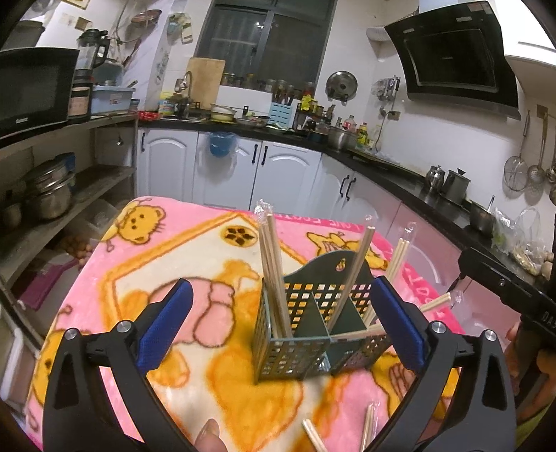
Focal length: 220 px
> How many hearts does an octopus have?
An octopus has three hearts.
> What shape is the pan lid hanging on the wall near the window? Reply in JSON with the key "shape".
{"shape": "round"}
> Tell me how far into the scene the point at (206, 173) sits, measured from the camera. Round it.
1.35 m
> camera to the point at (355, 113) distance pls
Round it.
1.76 m
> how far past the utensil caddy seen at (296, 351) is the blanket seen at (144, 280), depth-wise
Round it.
0.12 m
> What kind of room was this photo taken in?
It was taken in a kitchen.
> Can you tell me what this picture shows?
A gripper with blue pads reaches toward a dark green holder with pale sticks in it, on a colourful cartoon-print cloth, with counters and cookware behind.
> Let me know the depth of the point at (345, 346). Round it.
0.22 m
